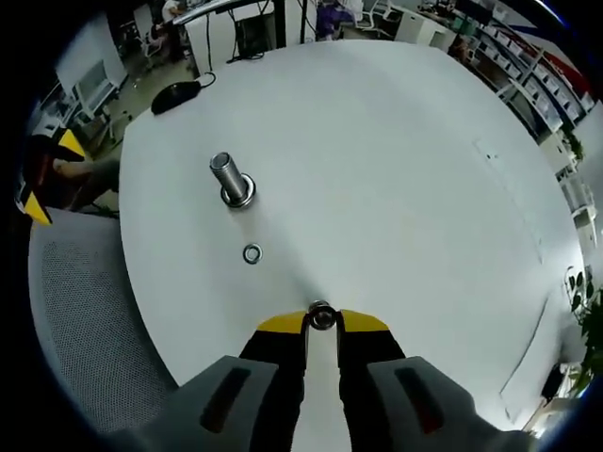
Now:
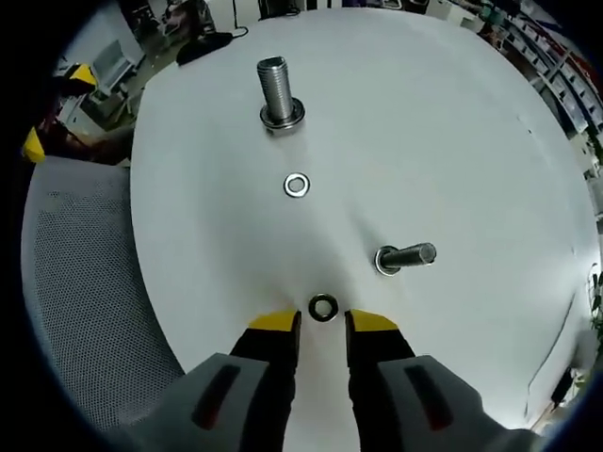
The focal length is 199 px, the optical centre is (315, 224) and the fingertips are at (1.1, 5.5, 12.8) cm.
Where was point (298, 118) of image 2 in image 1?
[251, 195]
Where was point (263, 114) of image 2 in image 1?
[222, 192]
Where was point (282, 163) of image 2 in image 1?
[240, 235]
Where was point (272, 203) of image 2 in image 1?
[235, 268]
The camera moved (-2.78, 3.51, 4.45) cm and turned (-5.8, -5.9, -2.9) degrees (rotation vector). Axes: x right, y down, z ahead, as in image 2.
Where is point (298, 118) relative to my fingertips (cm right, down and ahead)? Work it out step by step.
Match in image 1: (251, 195)
Lens distortion: too large to triangulate
Depth ≈ 14.0 cm
Right of the camera ≈ -1.4 cm
Down from the camera ≈ -8.4 cm
Offset = (right, down, depth) - fingertips = (-1.4, -8.4, 14.0) - (1.1, 5.5, 12.8) = (-2.5, -13.9, 1.2) cm
Would closing now pinch that exact spot? no
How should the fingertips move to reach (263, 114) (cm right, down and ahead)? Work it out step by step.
Match in image 1: (222, 192)
Lens distortion: too large to triangulate
Depth ≈ 14.1 cm
Right of the camera ≈ -4.3 cm
Down from the camera ≈ -9.1 cm
Offset = (right, down, depth) - fingertips = (-4.3, -9.1, 14.1) - (1.1, 5.5, 12.8) = (-5.4, -14.6, 1.3) cm
Would closing now pinch that exact spot? no
